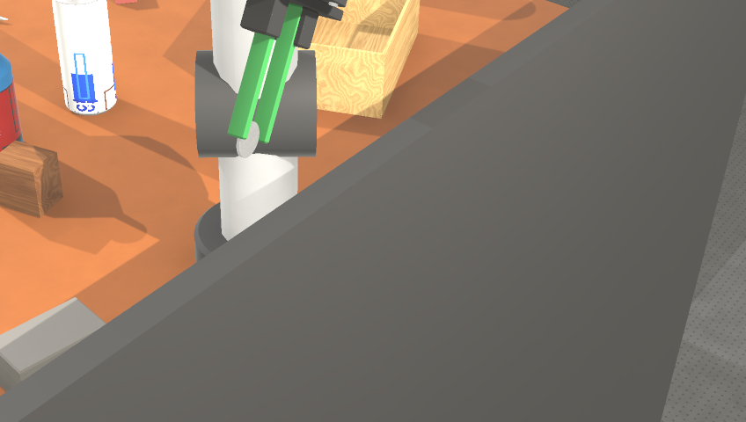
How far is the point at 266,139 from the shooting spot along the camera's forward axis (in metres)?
0.623

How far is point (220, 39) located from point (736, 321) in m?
1.696

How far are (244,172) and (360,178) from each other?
24.2 cm

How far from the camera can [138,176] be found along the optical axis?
114.6 cm

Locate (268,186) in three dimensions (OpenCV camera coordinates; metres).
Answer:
(-0.085, -0.020, 0.965)

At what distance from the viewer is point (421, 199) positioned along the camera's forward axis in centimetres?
81.2

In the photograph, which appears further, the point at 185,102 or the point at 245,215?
the point at 185,102

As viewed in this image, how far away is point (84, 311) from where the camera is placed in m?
0.920

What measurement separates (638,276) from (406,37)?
376mm

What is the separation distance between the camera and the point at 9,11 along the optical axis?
141.6cm

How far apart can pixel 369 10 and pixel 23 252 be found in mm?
549

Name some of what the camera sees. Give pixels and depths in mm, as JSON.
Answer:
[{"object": "coin", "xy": [248, 142], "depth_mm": 614}]

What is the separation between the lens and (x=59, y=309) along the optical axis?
3.019 ft

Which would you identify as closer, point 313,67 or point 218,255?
point 218,255

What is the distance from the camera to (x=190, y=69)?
131.9 cm

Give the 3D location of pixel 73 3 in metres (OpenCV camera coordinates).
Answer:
(-0.293, -0.203, 1.153)

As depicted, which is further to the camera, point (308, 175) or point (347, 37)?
point (347, 37)

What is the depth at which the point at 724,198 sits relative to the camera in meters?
2.671
